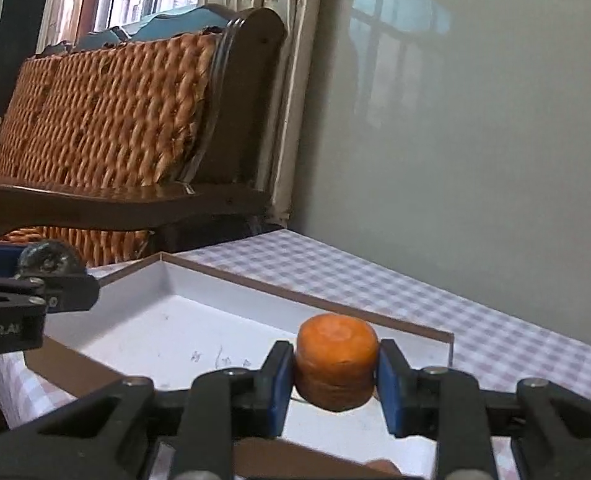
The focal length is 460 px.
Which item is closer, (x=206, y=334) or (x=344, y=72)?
(x=206, y=334)

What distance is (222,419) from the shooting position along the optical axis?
77 mm

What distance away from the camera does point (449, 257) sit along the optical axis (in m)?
0.681

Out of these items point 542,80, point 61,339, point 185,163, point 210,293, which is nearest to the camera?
point 61,339

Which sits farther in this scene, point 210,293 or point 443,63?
point 443,63

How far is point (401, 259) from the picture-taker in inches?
29.26

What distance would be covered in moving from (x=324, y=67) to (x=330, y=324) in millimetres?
757

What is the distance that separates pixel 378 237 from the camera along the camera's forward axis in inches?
30.25

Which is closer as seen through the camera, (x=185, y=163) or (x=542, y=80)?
(x=542, y=80)

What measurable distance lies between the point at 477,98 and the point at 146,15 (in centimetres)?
128.6

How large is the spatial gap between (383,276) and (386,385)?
56.7cm

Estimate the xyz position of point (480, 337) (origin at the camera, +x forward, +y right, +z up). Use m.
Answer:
(0.504, 0.216, -0.116)

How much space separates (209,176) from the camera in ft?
2.564

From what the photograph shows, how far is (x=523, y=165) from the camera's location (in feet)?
1.917

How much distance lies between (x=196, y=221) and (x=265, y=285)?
0.325 m

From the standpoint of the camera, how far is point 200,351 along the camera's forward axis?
40.6 centimetres

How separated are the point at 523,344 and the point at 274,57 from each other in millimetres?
632

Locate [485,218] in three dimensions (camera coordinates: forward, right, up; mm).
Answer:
(634, 276, 31)

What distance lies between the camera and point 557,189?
1.814ft

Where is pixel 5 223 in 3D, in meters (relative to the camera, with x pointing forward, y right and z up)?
(0.483, -0.355, 0.020)

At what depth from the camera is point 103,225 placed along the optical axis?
1.953 feet

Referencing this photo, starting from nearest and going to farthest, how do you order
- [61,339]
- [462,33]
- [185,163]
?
[61,339] < [462,33] < [185,163]

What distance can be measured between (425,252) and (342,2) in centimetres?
47.5
